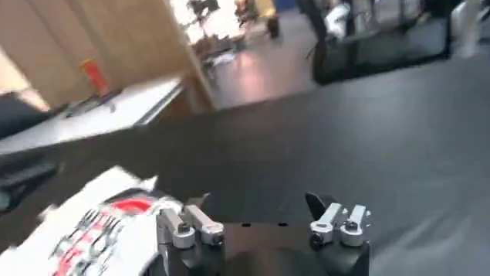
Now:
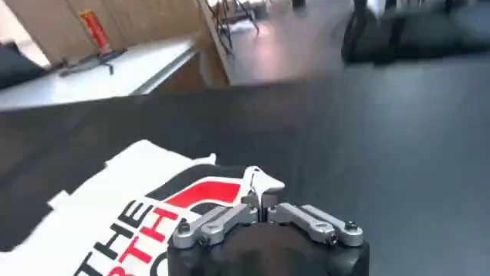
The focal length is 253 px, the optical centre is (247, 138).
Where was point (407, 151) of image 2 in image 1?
[291, 174]
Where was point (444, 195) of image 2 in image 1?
[302, 196]
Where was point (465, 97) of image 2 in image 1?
[329, 144]
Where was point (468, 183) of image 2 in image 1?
[314, 190]
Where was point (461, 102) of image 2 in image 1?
[326, 146]
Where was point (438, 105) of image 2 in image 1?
[315, 148]
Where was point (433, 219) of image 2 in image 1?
[292, 208]
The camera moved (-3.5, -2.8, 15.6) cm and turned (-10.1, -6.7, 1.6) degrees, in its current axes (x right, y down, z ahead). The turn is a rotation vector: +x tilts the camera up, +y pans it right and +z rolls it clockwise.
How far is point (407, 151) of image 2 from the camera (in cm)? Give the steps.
In image 1: (291, 174)
Lens distortion: small
With the camera's turn undone = (291, 174) rotated by (10.1, 6.7, -1.6) degrees = (322, 128)
Parallax in x = 322 - 407 = -85 px
Pixels from centre = 322 - 247 = 75 px
Depth = (focal length * move right - pixels from centre * move ahead) / parallax = (253 * (-3.5) - 75 * 15.6) / (-85) = (-885.5 - 1170) / (-85) = -2055.5 / (-85) = 24.2 cm
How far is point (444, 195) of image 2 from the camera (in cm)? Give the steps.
In image 1: (302, 196)
Lens distortion: small
With the camera's turn undone = (302, 196) rotated by (10.1, 6.7, -1.6) degrees = (333, 150)
Parallax in x = 333 - 444 = -111 px
Pixels from centre = 333 - 247 = 86 px
Depth = (focal length * move right - pixels from centre * move ahead) / parallax = (253 * (-3.5) - 86 * 15.6) / (-111) = (-885.5 - 1341.6) / (-111) = -2227.1 / (-111) = 20.1 cm
